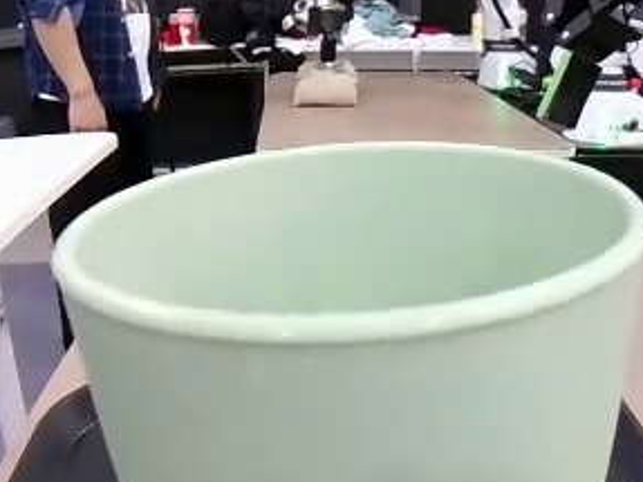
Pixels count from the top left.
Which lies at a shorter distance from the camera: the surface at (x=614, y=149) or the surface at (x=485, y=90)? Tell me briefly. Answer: The surface at (x=614, y=149), I think.
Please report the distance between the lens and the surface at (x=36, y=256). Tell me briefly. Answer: Approximately 3.33 m.
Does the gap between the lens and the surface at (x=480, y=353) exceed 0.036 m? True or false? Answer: true
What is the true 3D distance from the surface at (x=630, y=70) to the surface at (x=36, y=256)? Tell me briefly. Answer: About 2.59 m, straight-line.
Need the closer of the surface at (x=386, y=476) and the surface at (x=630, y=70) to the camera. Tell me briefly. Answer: The surface at (x=386, y=476), by the look of it.
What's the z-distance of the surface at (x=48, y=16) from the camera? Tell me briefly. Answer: 1.75 m from the camera.
